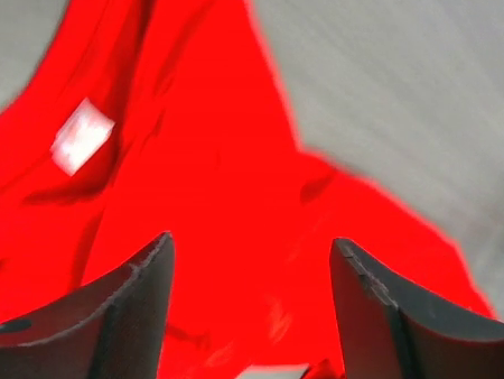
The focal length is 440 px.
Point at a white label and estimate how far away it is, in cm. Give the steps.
Pixel: (86, 129)
Endpoints: (56, 164), (100, 113)
Size in pixels = sqrt((100 - 56)**2 + (164 - 113)**2) = 67 px
Real size ~ 3.5 cm
Distance from the camera = focal length * real size / size in pixels = 440 * 3.5 / 67 = 23.0 cm
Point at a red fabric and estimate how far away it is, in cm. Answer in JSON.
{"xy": [203, 162], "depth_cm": 27.9}
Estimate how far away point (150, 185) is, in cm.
26.4
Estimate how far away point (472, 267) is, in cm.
60.2
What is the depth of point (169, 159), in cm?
26.4
